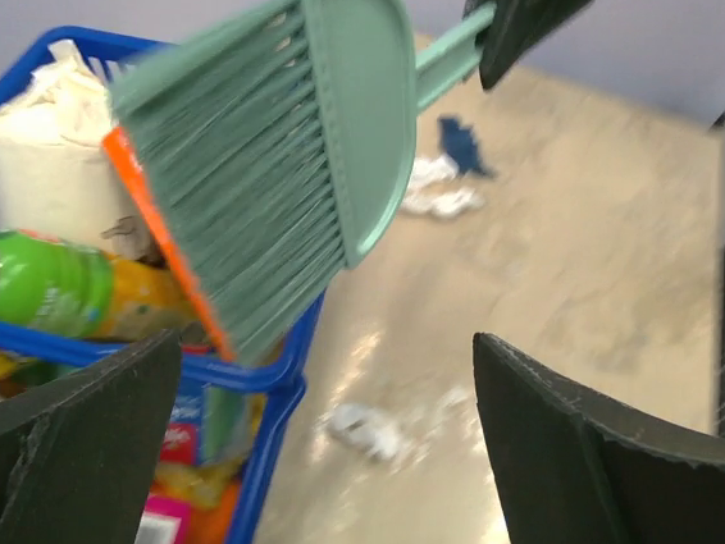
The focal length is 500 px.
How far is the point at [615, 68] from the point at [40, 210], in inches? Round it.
Straight line: 31 inches.
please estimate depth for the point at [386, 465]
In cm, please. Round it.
Close to 44 centimeters.
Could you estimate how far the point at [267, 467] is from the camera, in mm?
I'd say 240 millimeters.
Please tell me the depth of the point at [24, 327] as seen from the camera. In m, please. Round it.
Roughly 0.27 meters from the viewpoint.
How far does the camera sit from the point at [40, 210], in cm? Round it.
I'd say 33 centimeters.
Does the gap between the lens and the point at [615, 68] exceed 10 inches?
Yes.
